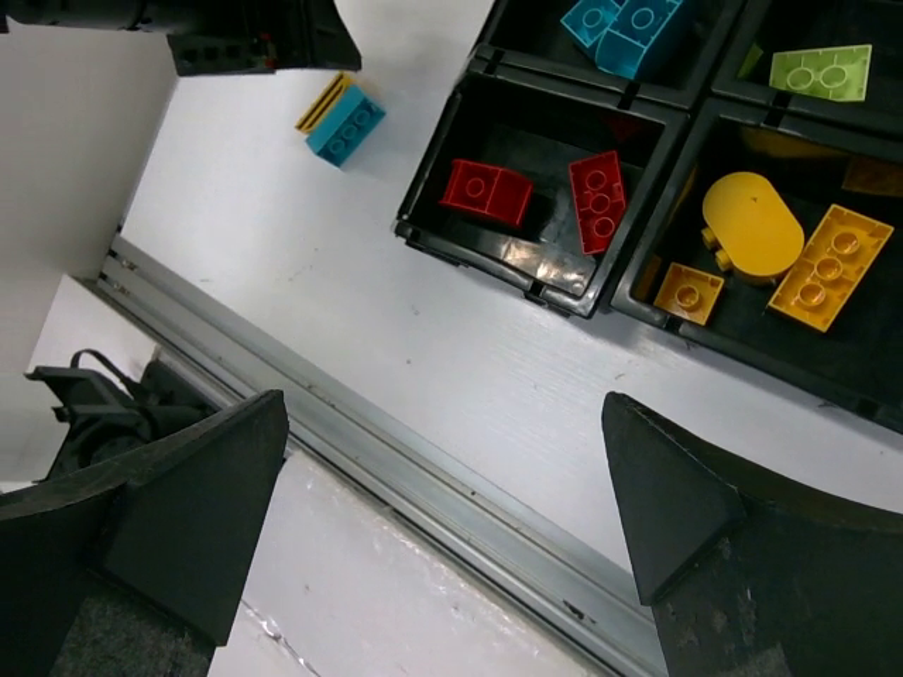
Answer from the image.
[request] Raising the minimum range of a depth filter until one of the blue brick near (353,119) or the lime green brick near (833,74) is dropped, which goes first?
[reply] the lime green brick
[request] After a horizontal mirror of the image, is the blue brick near (353,119) found to the right or left of the lime green brick near (833,74)?
[reply] right
[request] To touch the lime green brick near (833,74), would the camera have to travel farther than the blue brick near (353,119) is from it?
[reply] no
[request] In pixel coordinates, is x of the blue brick near (353,119) minus x of the lime green brick near (833,74) negative or positive?
[reply] negative
